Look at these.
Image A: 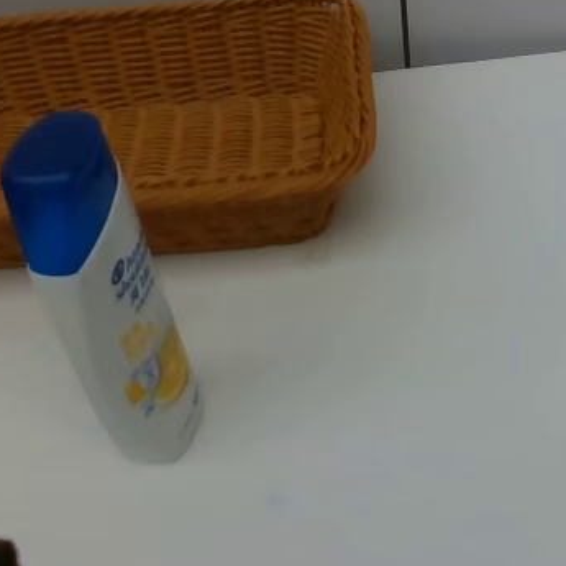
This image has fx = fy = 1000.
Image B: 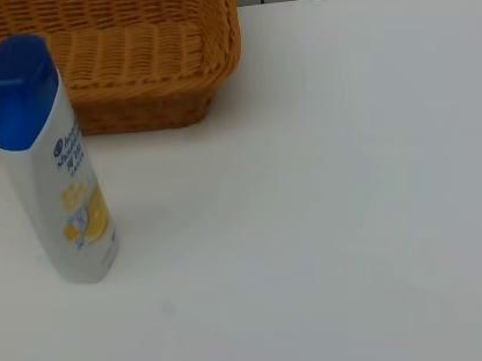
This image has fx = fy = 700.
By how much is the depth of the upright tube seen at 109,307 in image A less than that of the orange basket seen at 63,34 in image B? 11.6 in
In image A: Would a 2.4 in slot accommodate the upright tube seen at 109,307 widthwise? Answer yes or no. yes
